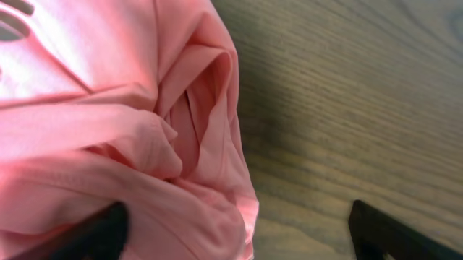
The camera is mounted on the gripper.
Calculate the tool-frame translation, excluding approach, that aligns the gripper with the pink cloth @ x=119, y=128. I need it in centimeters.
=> 4.8 cm left and 2.9 cm up
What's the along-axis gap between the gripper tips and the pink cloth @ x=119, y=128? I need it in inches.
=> approx. 0.8 in
